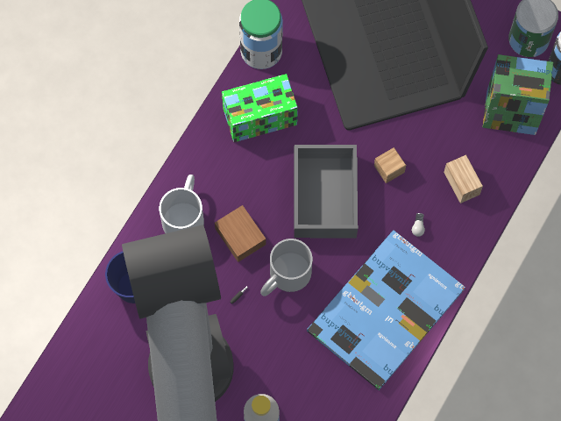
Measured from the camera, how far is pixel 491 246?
2.909 meters

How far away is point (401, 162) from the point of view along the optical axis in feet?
9.571

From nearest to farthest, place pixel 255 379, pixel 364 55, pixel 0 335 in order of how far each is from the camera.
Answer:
pixel 255 379 < pixel 364 55 < pixel 0 335

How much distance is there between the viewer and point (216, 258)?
290.1 centimetres

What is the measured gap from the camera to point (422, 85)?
299.3cm

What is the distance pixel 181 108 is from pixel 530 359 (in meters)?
1.016

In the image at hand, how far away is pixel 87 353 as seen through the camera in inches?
112.03

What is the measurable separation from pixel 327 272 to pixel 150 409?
38.5 centimetres

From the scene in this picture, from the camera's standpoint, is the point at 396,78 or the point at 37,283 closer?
the point at 396,78

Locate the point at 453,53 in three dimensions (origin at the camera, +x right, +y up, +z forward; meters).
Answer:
(0.307, 0.277, 2.965)

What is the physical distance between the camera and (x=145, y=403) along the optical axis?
2.818 m

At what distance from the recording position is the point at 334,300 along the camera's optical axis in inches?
112.59

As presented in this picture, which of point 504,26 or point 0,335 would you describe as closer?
point 504,26

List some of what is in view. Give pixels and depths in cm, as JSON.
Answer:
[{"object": "mug", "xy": [288, 267], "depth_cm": 289.2}, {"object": "book", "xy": [386, 310], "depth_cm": 285.4}]

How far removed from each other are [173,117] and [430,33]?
3.653 feet

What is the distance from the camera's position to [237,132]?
2931 mm

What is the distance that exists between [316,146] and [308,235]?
0.155m

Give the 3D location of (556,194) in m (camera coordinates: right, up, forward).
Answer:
(0.650, 0.038, 3.942)
